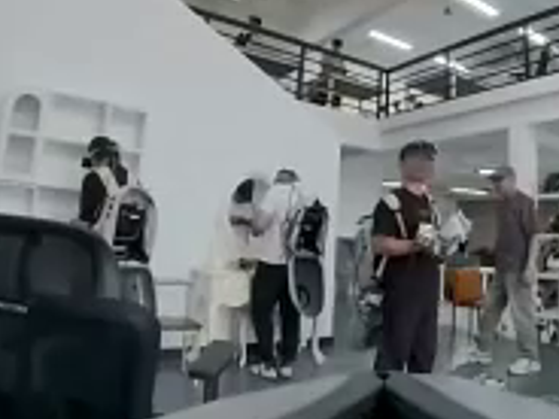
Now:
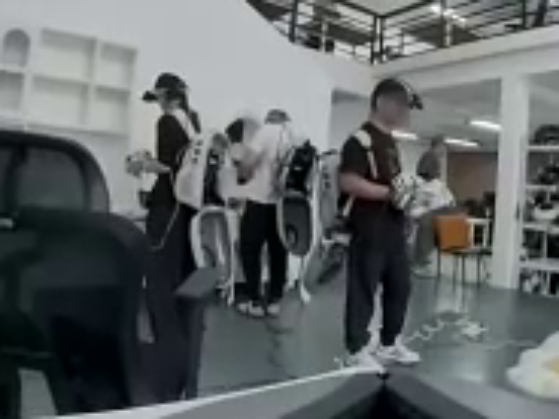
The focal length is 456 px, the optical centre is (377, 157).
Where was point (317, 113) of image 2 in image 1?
[327, 171]
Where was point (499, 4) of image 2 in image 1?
[503, 55]
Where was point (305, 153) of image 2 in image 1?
[315, 212]
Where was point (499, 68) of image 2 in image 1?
[506, 117]
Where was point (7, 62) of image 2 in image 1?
[18, 126]
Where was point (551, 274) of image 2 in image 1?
out of view
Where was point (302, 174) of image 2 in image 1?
[313, 233]
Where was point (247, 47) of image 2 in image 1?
[255, 105]
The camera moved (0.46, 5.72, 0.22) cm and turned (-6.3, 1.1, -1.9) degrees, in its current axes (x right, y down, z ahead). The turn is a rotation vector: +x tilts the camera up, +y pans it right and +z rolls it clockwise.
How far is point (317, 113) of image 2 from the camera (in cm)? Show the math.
Same point in image 1: (327, 171)
Lens distortion: small
Corrected for the turn = (327, 171) rotated by (6.3, -1.1, 1.9) degrees = (318, 119)
Parallax in y = 119 − 113 = 6 px, too small to triangulate
Estimated depth ≈ 427.8 cm
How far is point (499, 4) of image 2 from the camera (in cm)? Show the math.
Same point in image 1: (503, 55)
Lens distortion: too large to triangulate
Estimated depth ≈ 582.2 cm
